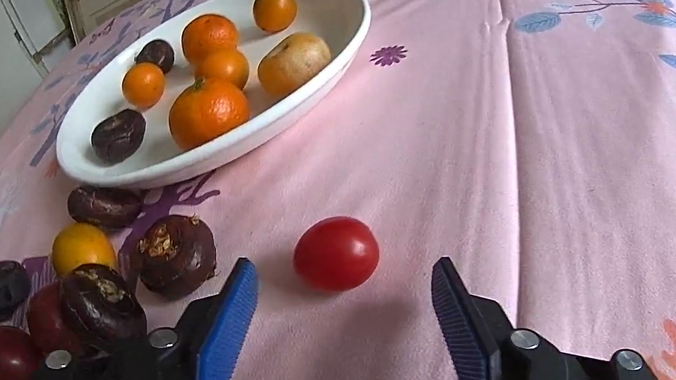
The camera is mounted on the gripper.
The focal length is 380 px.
(1) Tell me if the small red tomato near 338,254 would slide into a 6cm opening without touching the sides.
Solution: Yes.
(2) How far is the yellowish fruit near 300,54 from me, looking through this camera?
Solution: Roughly 19.8cm.
(3) Estimate the camera's range to the white dish.
Solution: The white dish sits about 27.6cm away.
